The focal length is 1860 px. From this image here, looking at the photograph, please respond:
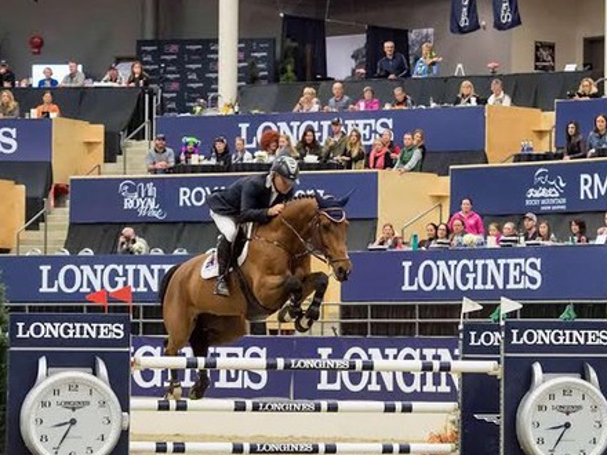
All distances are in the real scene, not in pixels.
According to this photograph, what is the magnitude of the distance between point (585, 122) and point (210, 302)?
15.0m

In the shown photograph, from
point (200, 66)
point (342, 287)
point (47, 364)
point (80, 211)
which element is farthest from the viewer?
point (200, 66)

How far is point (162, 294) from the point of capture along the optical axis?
19132mm

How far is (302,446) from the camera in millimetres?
12354

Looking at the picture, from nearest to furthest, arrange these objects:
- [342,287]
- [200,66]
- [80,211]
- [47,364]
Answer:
[47,364] < [342,287] < [80,211] < [200,66]

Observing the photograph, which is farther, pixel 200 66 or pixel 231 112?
pixel 200 66

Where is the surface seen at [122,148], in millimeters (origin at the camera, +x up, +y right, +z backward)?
(1601, -3657, -37681)

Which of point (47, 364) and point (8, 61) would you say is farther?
point (8, 61)

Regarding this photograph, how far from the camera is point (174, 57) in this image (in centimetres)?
4395

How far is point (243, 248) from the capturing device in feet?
57.7

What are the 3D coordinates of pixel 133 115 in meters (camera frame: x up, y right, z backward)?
(2.29, -3.47, -38.02)

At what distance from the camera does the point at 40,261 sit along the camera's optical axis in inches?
1193

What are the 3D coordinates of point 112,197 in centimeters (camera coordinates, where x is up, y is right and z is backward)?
(54, -345, -3379)

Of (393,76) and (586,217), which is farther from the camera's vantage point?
(393,76)

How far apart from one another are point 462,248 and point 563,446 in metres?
14.9

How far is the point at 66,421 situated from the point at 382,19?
33888mm

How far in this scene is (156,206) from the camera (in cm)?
3334

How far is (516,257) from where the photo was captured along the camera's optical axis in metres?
26.1

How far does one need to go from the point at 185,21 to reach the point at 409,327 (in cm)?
2227

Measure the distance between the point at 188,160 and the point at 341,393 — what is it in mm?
9231

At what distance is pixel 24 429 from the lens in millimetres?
11550

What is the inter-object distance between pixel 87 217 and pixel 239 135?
3.42 meters

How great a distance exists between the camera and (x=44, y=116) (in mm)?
36683
